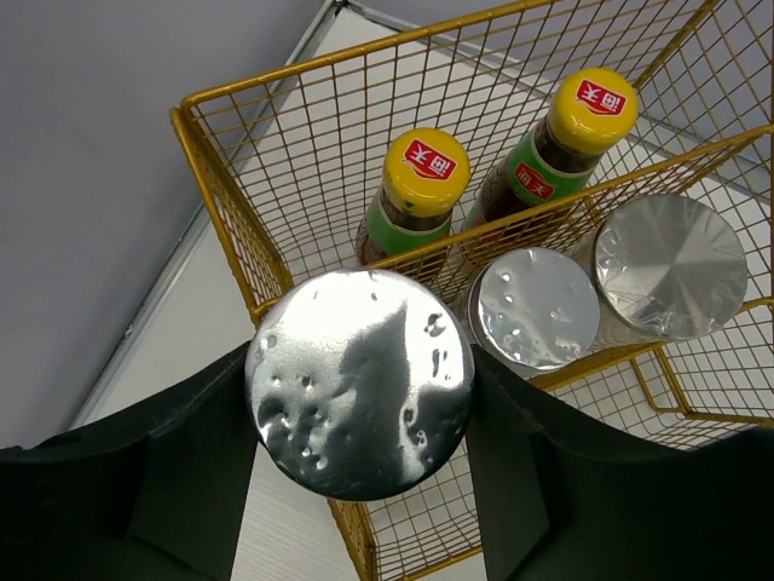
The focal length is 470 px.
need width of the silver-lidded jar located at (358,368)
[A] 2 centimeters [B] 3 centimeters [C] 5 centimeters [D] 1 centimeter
C
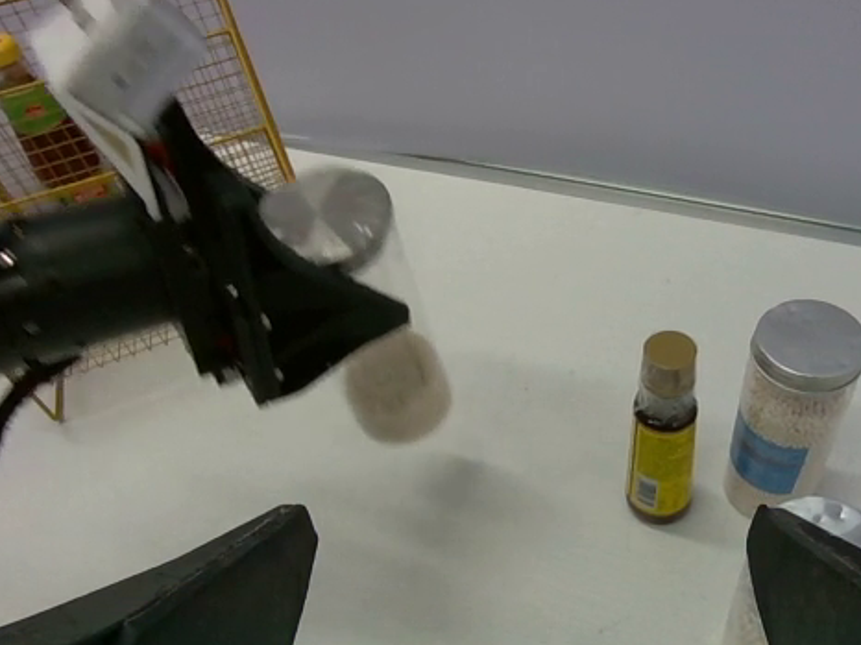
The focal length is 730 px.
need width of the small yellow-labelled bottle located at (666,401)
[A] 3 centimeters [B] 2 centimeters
A
